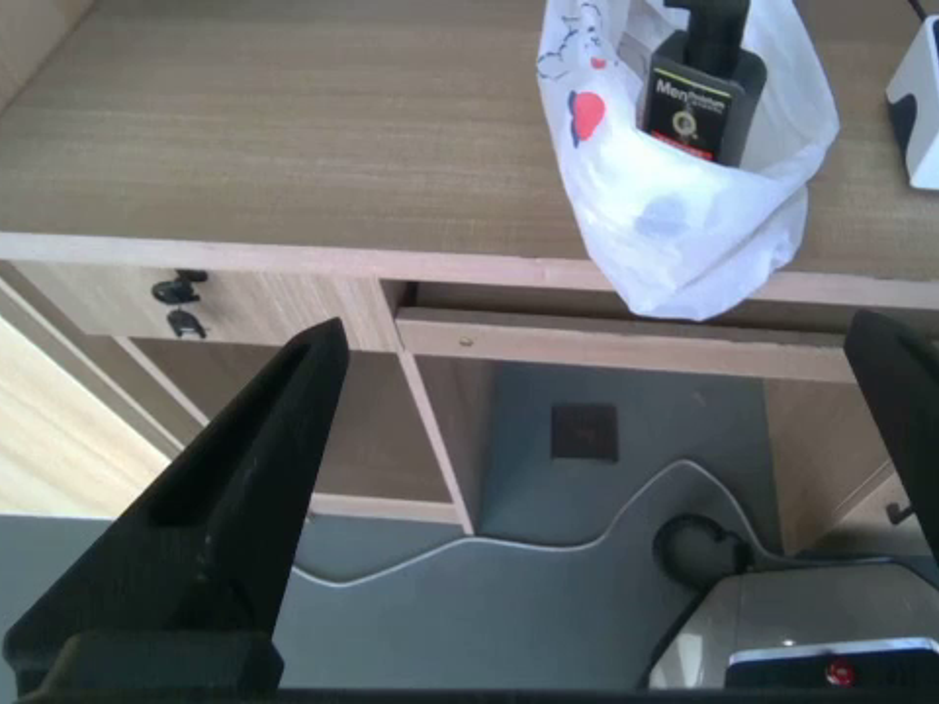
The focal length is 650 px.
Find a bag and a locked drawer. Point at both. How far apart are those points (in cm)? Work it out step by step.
Bag: pixel (687, 221), depth: about 33.2 cm
Locked drawer: pixel (128, 302), depth: about 51.0 cm
Gap across the image: about 39.8 cm
Depth gap = 51.0 - 33.2 = 17.8 cm
Straight-line distance = sqrt(gap across the image^2 + depth gap^2) = sqrt(39.8^2 + 17.8^2) = 43.6 cm
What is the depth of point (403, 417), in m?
0.993
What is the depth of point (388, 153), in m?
0.468
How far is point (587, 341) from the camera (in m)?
0.507
